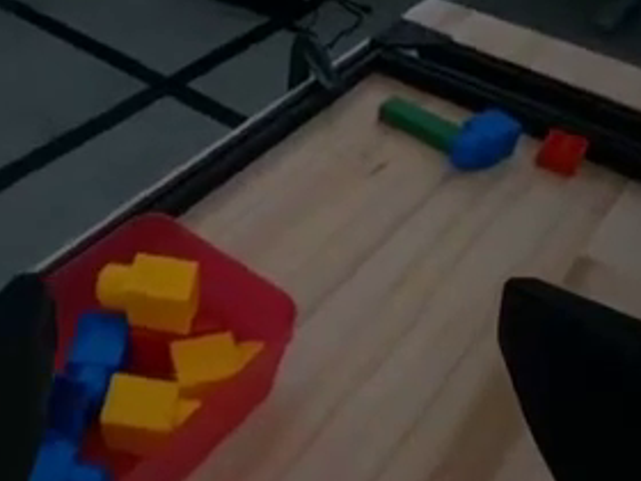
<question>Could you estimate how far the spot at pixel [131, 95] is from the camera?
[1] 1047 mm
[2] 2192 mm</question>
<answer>2</answer>
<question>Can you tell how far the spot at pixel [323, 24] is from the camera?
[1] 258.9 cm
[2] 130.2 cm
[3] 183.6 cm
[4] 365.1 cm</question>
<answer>1</answer>
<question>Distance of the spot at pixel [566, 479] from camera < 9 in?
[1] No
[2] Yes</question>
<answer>2</answer>
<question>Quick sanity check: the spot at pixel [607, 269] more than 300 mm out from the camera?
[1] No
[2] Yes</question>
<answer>2</answer>
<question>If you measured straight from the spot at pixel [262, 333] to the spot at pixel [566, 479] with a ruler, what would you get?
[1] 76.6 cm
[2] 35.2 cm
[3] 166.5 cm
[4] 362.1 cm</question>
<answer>2</answer>
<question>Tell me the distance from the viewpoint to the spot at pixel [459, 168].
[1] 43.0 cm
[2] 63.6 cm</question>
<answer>2</answer>
